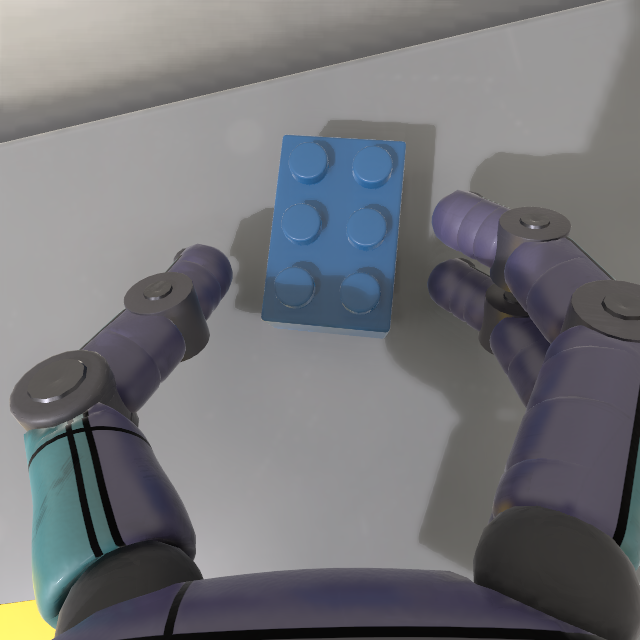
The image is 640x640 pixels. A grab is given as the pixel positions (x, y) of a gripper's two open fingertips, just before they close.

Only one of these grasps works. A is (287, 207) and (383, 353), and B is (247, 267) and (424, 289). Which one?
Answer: B

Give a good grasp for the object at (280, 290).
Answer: [[230, 235], [447, 252]]

